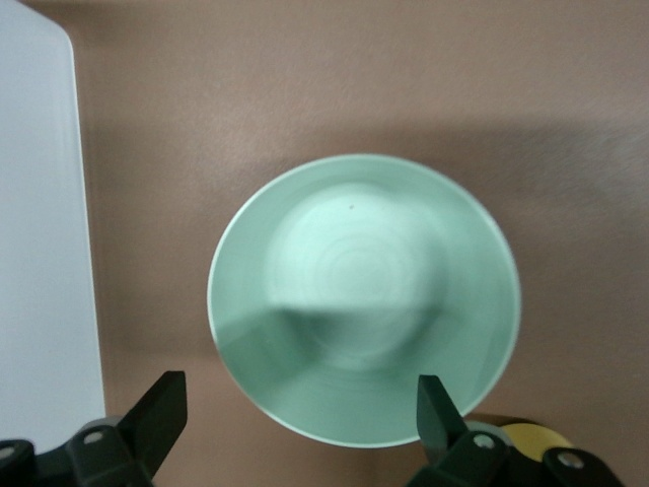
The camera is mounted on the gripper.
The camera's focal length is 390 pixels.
Question: quick q: the spot at x=76, y=73 under 15 cm from the cam? True or false?
Answer: false

Question: Please report the distance between the lens and the spot at x=50, y=457. In cm, please. No need to be exact.
Answer: approx. 10 cm

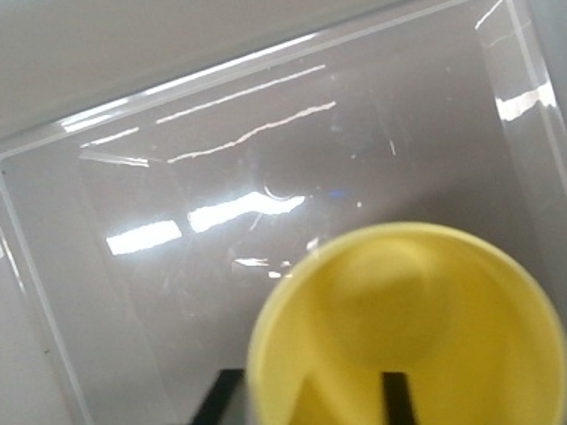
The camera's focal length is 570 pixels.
Question: quick q: the spot at x=409, y=260 under 10 cm from the cam? True or false?
Answer: false

Question: Please report the distance between the lens and the spot at x=449, y=111. In cm, please. No need to be exact.
Answer: approx. 21 cm

